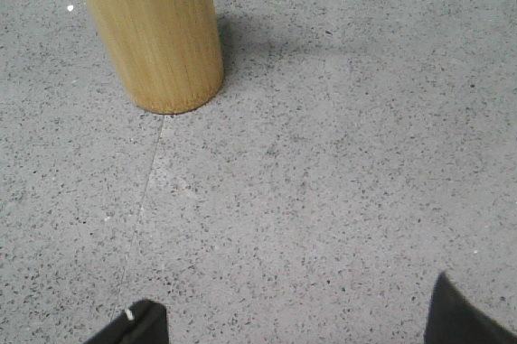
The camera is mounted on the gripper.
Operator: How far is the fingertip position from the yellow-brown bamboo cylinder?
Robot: The gap is 0.23 meters.
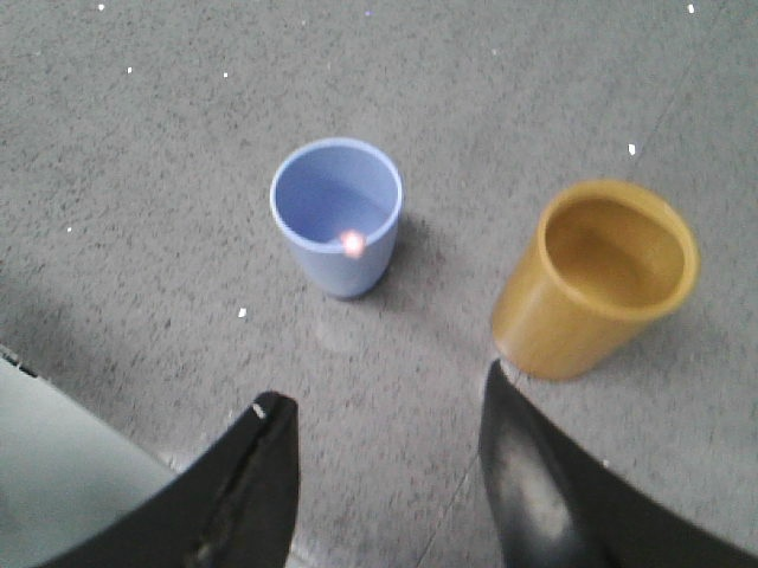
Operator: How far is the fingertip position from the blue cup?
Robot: The gap is 0.29 meters.
